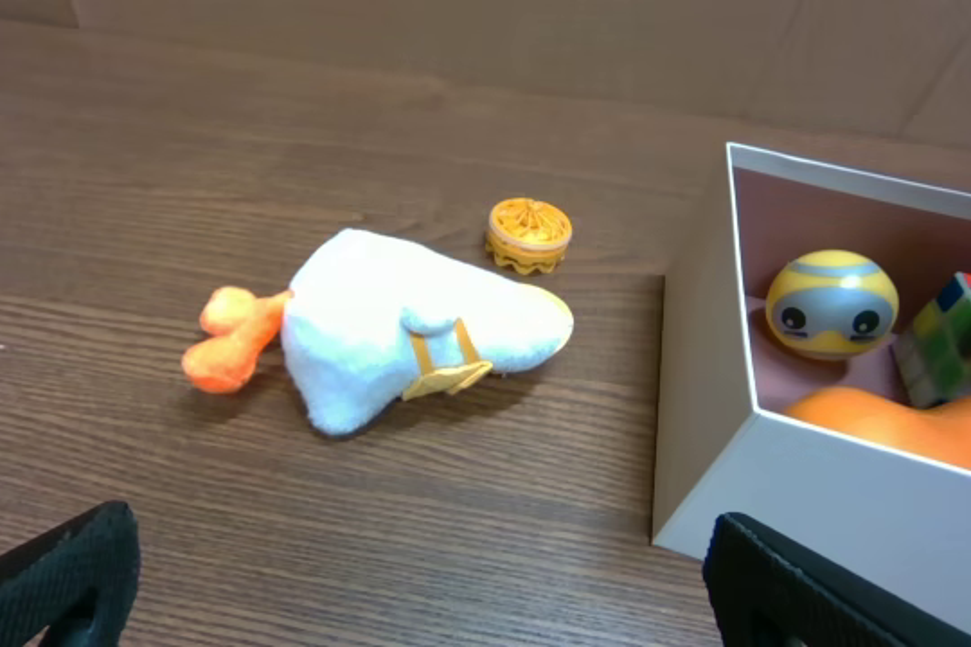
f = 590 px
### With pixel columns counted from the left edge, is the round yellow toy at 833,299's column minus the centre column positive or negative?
positive

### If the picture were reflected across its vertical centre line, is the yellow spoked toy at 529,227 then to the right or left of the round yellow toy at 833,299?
right

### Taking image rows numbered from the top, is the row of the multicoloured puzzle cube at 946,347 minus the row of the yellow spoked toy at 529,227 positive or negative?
positive

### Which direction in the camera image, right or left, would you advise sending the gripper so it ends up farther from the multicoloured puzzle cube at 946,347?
left

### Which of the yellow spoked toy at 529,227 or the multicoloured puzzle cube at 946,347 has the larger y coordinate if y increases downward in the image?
the multicoloured puzzle cube

